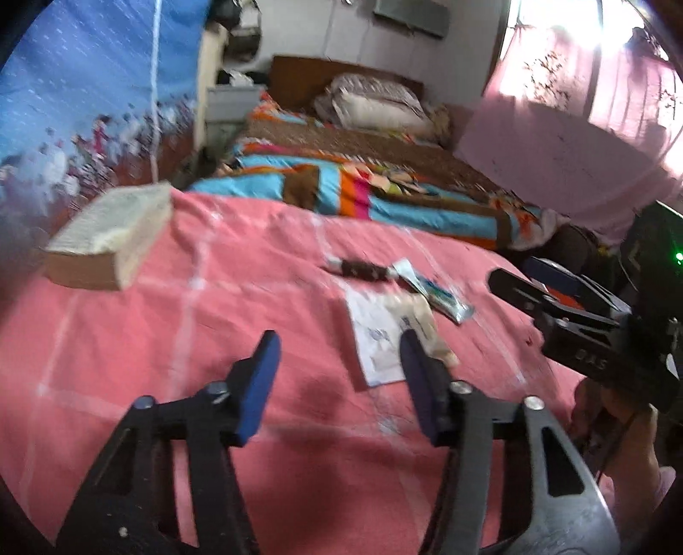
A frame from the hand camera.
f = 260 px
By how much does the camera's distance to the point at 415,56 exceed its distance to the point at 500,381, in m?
approximately 1.652 metres
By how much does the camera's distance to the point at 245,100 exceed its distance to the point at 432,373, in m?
approximately 1.473 metres
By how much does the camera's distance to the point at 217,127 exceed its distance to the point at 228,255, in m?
approximately 1.408 metres
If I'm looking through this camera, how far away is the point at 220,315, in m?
approximately 0.146 metres
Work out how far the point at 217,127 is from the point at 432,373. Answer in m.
approximately 2.098 metres
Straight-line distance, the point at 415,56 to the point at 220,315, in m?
approximately 2.777 metres
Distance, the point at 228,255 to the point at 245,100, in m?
approximately 1.945 metres
